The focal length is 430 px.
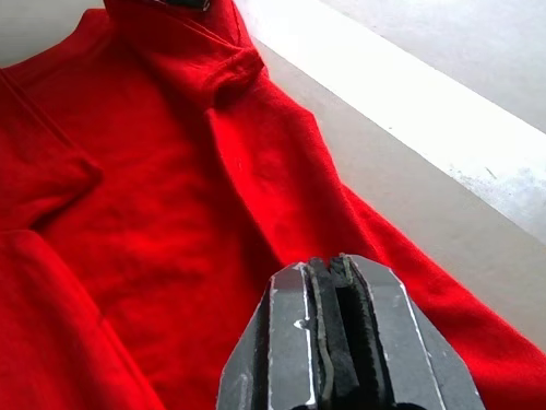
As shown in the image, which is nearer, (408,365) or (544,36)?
(408,365)

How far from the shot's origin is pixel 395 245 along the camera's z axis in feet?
0.533

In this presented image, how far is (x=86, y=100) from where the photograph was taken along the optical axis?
242 mm

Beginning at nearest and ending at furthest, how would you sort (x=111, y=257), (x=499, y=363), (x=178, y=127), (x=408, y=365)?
(x=408, y=365)
(x=499, y=363)
(x=111, y=257)
(x=178, y=127)

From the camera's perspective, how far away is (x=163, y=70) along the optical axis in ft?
0.771

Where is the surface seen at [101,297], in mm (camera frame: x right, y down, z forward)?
(-69, 37, 171)

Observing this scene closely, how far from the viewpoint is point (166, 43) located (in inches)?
9.62

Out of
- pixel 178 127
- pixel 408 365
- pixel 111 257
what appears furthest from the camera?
pixel 178 127

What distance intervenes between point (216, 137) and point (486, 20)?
17.3cm

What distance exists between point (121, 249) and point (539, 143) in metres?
0.187

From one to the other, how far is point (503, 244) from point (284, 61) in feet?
0.502

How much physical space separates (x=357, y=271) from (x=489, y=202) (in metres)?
0.118

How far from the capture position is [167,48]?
0.247 m

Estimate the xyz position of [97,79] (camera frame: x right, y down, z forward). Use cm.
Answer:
(-10.1, -7.2, 25.2)

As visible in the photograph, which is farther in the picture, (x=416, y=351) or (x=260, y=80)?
(x=260, y=80)

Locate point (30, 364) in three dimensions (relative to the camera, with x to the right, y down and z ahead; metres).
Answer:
(-0.082, 0.054, 0.143)

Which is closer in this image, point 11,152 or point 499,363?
point 499,363

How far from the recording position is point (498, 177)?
179mm

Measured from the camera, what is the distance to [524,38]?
230 millimetres

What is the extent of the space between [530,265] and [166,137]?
0.559ft

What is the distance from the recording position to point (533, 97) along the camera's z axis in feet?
0.669

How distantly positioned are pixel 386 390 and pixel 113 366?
10.9cm

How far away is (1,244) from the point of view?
0.576ft
